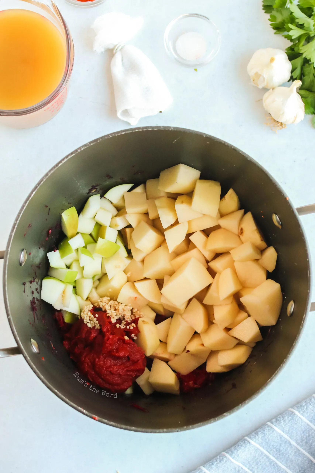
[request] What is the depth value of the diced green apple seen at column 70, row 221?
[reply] about 59.4 cm
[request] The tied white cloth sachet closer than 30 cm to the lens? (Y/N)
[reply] N
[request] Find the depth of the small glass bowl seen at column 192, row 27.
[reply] about 64.6 cm
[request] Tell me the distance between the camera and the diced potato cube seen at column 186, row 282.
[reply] about 56.4 cm
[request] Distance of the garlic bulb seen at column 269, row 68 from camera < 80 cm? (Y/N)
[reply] Y
